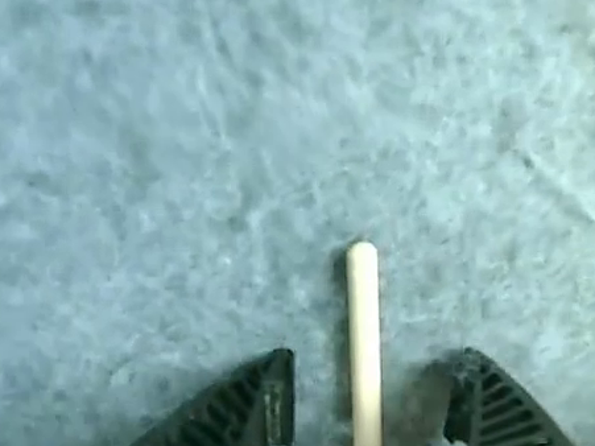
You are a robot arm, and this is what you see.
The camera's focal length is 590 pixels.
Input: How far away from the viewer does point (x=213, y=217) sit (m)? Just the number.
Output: 0.112
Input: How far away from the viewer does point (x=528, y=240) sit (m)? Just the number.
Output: 0.119
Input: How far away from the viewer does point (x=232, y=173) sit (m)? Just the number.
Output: 0.112
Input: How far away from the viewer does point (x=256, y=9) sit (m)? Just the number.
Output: 0.109
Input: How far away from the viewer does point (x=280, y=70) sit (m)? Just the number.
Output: 0.111
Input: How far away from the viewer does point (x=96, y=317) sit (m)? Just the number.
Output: 0.113
